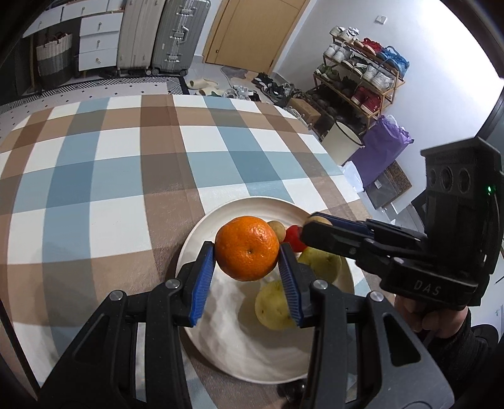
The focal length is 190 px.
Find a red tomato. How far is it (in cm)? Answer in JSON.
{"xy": [293, 232], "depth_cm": 22.2}
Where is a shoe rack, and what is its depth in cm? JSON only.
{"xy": [389, 95], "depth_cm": 108.6}
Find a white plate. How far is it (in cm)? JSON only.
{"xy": [228, 335], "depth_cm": 14.9}
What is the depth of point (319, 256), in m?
0.19
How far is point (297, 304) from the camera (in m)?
0.07
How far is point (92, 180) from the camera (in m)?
0.19
